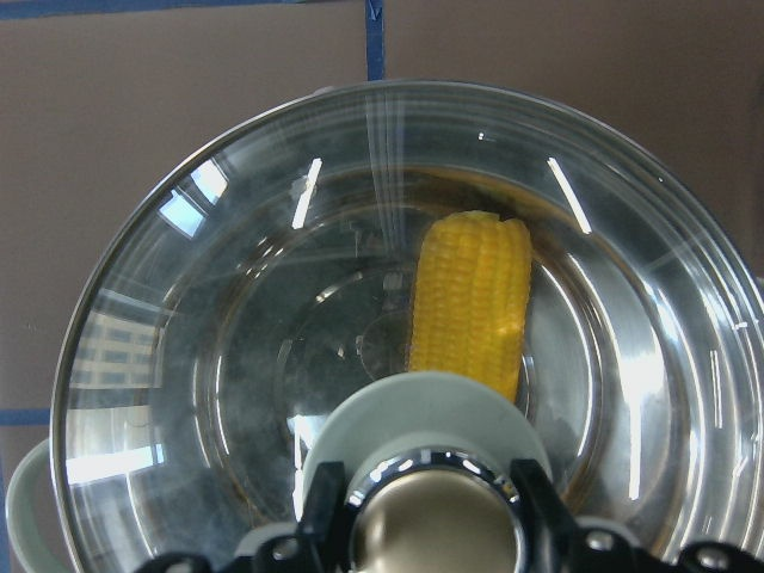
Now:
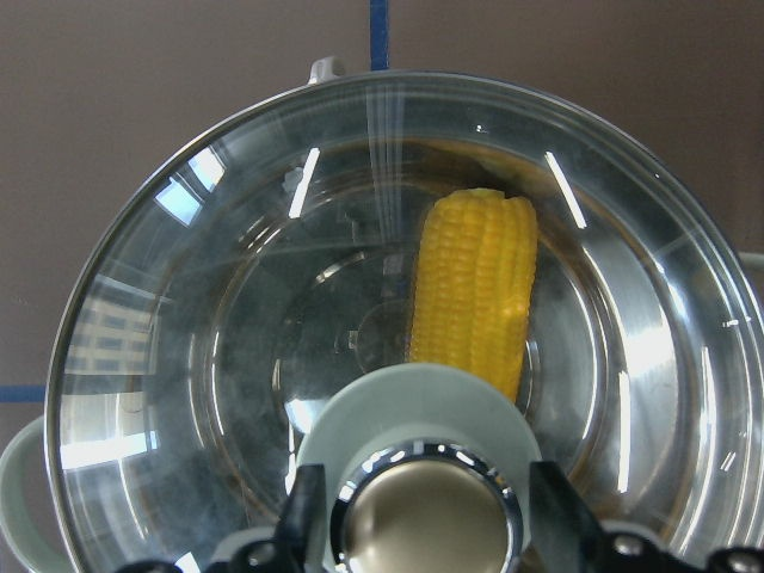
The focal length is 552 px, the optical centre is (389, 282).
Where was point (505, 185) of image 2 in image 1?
[500, 207]
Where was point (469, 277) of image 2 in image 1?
[465, 297]
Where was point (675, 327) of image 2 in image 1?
[664, 344]
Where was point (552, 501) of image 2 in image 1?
on the gripper
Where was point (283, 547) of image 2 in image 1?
on the gripper
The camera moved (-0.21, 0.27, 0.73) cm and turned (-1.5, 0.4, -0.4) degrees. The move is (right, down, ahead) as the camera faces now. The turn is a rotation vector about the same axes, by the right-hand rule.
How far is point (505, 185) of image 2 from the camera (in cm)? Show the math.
In image 1: (500, 207)
Lens distortion: small
With the camera's turn undone = (500, 207) rotated by (1.5, -0.4, 0.4) degrees = (497, 193)
Disparity in x = 497 − 505 = -8 px, too small to triangulate
Estimated depth ≈ 22.2 cm
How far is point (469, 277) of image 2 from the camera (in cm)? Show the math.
In image 1: (465, 297)
Lens distortion: small
With the camera's turn undone = (465, 297) rotated by (1.5, -0.4, 0.4) degrees = (461, 283)
Disparity in x = 461 − 469 = -8 px, too small to triangulate
Estimated depth ≈ 22.5 cm
